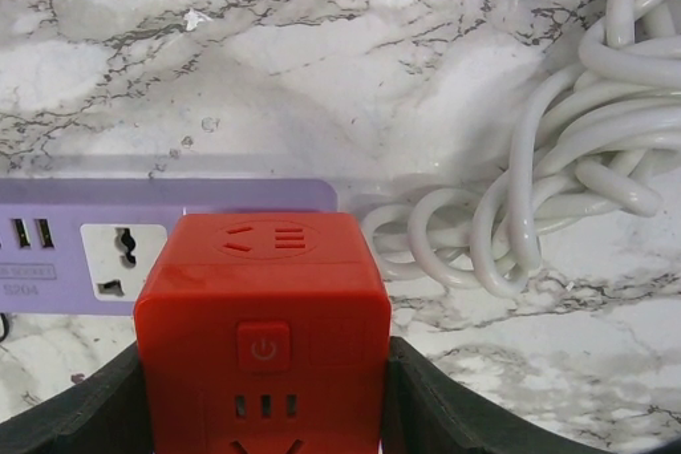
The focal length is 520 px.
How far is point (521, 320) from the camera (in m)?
0.240
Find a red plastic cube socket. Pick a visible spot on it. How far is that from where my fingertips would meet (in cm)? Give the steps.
Where the fingertips would meet: at (278, 349), depth ~ 14.9 cm
Red plastic cube socket: at (263, 309), depth ~ 11.5 cm
Ahead = object depth - fingertip depth = 11.5 - 14.9 = -3.4 cm
Right of the fingertips ~ -0.2 cm
Down from the fingertips ~ -1.3 cm
Total distance = sqrt(ahead**2 + right**2 + down**2) = sqrt((-3.4)**2 + (-0.2)**2 + (-1.3)**2) = 3.6 cm
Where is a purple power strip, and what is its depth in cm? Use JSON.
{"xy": [16, 254], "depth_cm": 20.5}
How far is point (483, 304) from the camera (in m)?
0.237
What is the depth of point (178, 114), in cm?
20.5
